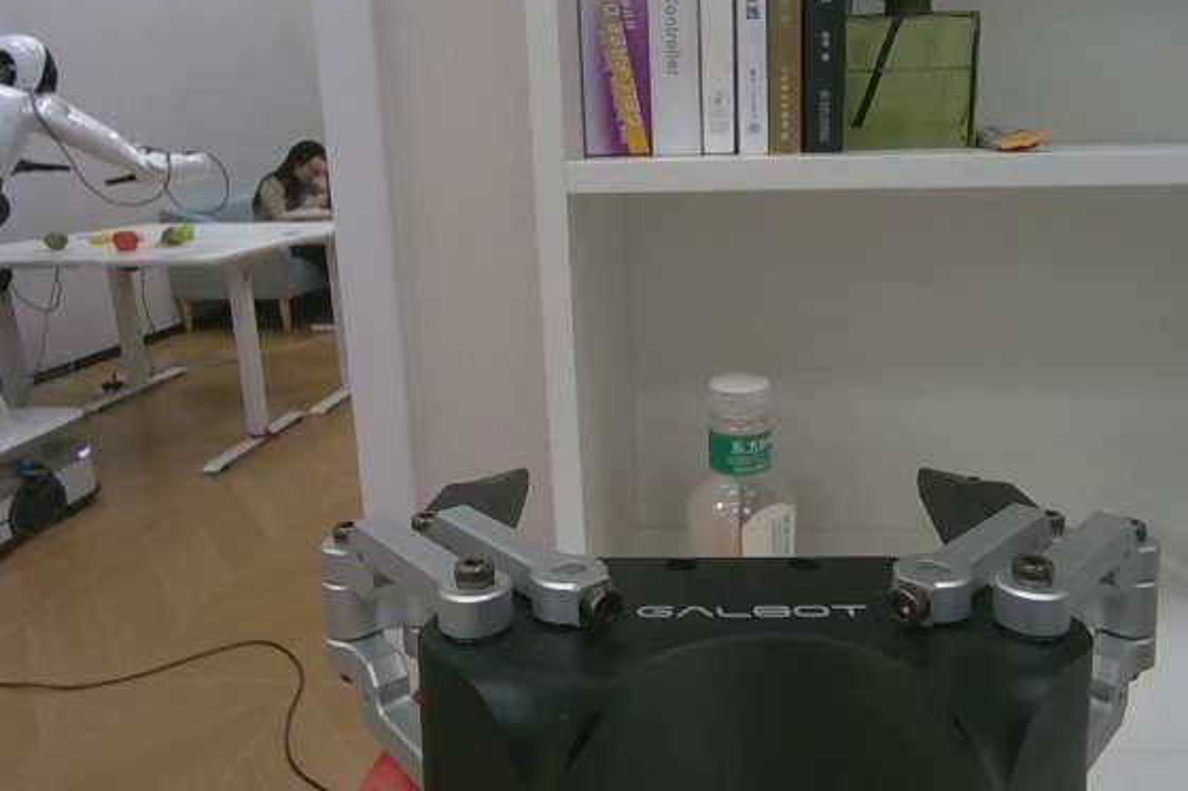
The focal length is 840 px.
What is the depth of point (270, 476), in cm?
277.5
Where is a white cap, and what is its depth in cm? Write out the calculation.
Position in the image: (737, 397)
Edges: (709, 397), (769, 397)
Span in the image = 769 - 709 = 60 px
Real span ≈ 3.7 cm
Depth = focal length · real span / span in the image = 840 · 3.7 / 60 = 51.8 cm
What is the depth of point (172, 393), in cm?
367.2
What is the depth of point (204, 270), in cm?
461.9
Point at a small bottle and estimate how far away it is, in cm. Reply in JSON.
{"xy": [743, 514], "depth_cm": 51.8}
